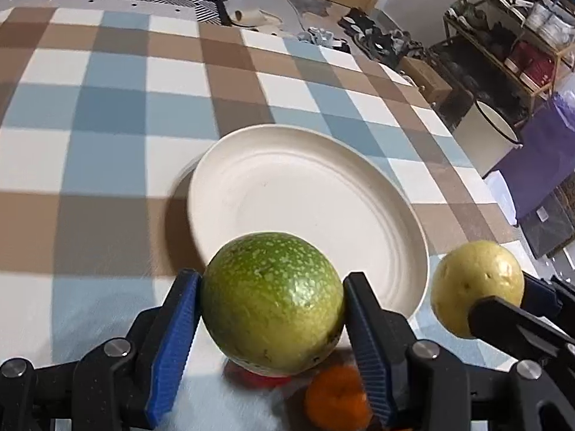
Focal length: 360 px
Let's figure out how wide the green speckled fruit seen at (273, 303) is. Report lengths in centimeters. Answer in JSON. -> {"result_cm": 4.7}
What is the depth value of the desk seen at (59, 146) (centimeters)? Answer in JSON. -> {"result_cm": 24.9}
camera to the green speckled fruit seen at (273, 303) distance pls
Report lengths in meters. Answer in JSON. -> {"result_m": 0.101}
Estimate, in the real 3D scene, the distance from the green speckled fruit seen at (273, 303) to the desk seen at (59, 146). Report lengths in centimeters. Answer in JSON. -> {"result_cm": 23.2}
